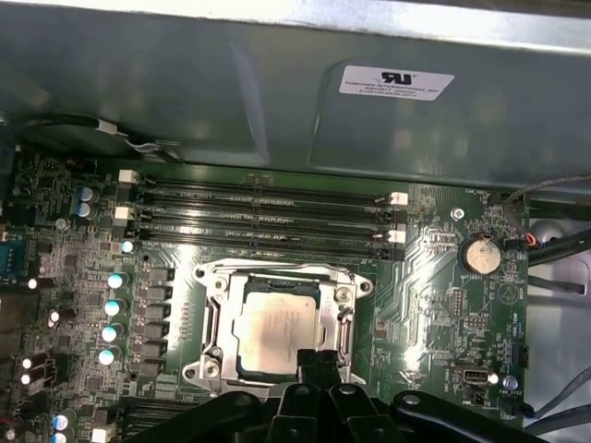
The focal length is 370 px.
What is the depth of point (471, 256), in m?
0.207
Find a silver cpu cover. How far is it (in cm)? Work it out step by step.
Pixel: (270, 309)
Endpoints: (204, 324), (352, 333)
Size in pixels = sqrt((352 - 204)^2 + (333 - 324)^2) = 148 px
Physical size ≈ 8.2 cm
Depth = focal length * physical size / size in pixels = 370 * 8.2 / 148 = 20.5 cm
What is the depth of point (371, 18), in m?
0.066
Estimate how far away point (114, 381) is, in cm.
20.3
